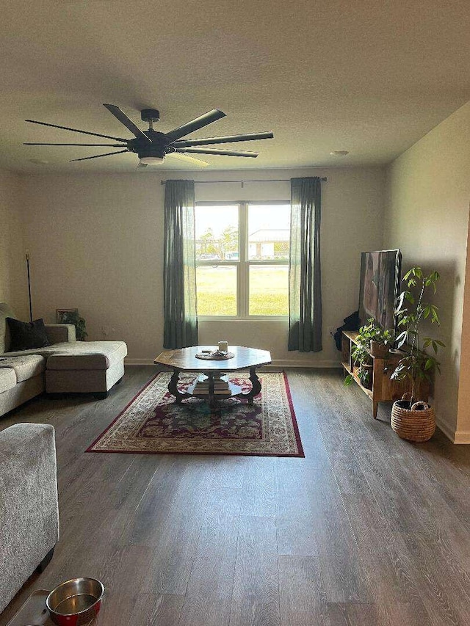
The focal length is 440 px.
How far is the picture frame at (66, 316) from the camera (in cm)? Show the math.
Opposite edges: (56, 317), (80, 317)
Physical size ≈ 32.3 cm
Size in pixels = 80 − 56 = 24 px
Distance from the camera = focal length × physical size ÷ size in pixels = 440 × 32.3 ÷ 24 = 592.2 cm
